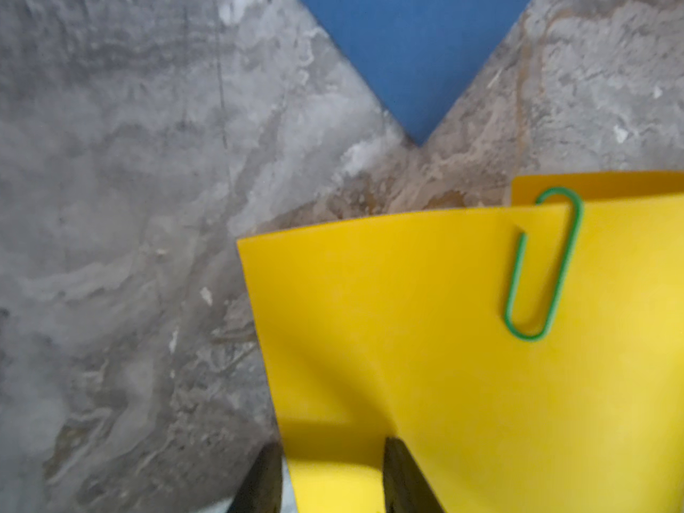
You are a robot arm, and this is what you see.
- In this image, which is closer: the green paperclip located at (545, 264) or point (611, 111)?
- the green paperclip located at (545, 264)
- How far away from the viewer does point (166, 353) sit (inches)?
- 3.1 inches
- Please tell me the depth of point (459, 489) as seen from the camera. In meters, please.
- 0.104 meters
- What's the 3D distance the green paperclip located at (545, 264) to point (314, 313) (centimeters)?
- 5.7 centimeters
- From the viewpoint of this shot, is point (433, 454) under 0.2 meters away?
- yes
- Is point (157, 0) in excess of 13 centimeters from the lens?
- no
